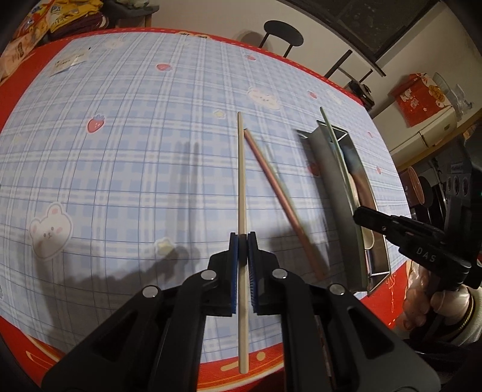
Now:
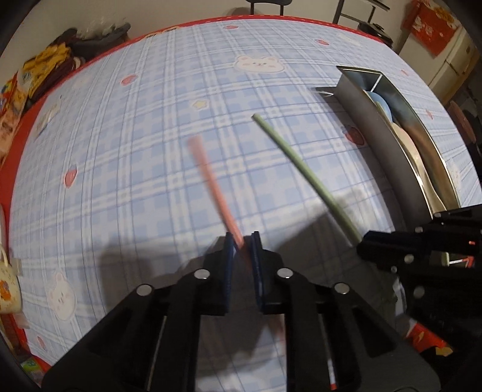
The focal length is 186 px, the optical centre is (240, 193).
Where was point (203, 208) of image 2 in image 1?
[212, 183]
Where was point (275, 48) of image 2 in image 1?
[278, 90]
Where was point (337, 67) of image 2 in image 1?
[316, 120]
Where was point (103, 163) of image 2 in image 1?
[134, 126]
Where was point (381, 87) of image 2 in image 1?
[343, 142]
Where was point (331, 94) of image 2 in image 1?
[306, 137]
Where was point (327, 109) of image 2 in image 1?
[300, 147]
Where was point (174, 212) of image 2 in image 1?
[192, 180]
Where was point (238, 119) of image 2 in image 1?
hidden
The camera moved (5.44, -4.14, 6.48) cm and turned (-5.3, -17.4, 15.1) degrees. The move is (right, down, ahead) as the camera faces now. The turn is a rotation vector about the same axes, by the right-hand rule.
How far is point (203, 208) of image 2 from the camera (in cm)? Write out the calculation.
Same point in image 1: (212, 183)
Lens distortion: small
Without the rotation = (212, 183) rotated by (5.3, 17.4, -15.1) degrees = (264, 166)
Disparity in x = 264 - 203 = 61 px
Pixels from centre = 264 - 240 = 24 px
Depth = (focal length × move right - pixels from centre × move ahead) / disparity = (186 × 5.44 - 24 × 6.48) / 61 = (1011.84 - 155.52) / 61 = 856.32 / 61 = 14.0 cm
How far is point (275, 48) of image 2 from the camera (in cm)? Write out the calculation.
Same point in image 1: (278, 90)
Lens distortion: too large to triangulate
Estimated depth ≈ 22.4 cm
